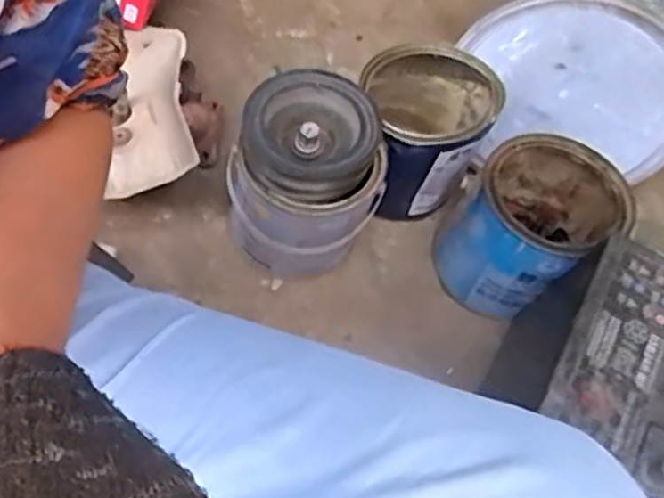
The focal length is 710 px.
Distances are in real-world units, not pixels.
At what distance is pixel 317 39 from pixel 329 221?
451 mm

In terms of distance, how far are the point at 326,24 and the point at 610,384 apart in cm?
71.8

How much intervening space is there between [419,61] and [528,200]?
21.9 centimetres

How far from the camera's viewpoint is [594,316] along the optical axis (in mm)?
680

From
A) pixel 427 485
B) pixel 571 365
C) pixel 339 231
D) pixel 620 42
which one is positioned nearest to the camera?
pixel 427 485

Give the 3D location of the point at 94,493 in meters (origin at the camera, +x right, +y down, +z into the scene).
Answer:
(-0.056, 0.058, 0.158)

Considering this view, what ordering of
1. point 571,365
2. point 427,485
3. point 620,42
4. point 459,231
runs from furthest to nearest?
point 620,42 → point 459,231 → point 571,365 → point 427,485

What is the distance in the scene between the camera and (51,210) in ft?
0.869

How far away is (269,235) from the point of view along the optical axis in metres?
0.754

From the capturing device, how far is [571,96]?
1022 millimetres

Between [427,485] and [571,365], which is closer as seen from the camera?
[427,485]

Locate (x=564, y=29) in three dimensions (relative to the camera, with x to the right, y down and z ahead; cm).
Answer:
(29.4, -29.0, 104.2)

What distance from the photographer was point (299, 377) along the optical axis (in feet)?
1.264

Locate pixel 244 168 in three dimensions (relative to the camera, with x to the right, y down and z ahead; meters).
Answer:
(-0.097, -0.086, 0.759)

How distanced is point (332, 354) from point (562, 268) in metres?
0.447

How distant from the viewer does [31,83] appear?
259 millimetres

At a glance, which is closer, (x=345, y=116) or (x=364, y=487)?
(x=364, y=487)

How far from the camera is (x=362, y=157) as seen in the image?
2.420 ft

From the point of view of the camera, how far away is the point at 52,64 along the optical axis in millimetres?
259

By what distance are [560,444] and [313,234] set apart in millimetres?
429

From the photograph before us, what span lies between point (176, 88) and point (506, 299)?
462mm

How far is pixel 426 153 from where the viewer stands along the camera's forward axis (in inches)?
32.63
